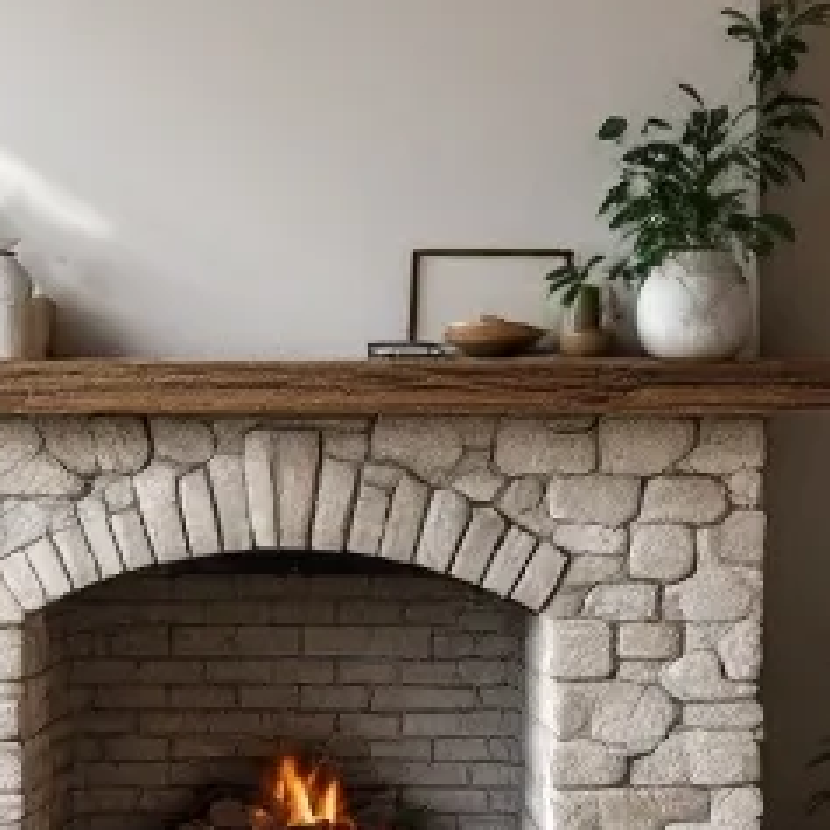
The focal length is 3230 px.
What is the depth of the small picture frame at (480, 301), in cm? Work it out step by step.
Endpoints: (407, 260), (564, 260)
True span: about 35.1 cm
Apparent span = 564 - 407 = 157 px
Depth = focal length * true span / apparent span = 3230 * 35.1 / 157 = 722.1 cm
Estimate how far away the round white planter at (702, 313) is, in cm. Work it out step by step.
Endpoints: (634, 306), (755, 306)
True span: about 26.3 cm
Apparent span = 755 - 634 = 121 px
Depth = focal length * true span / apparent span = 3230 * 26.3 / 121 = 702.1 cm
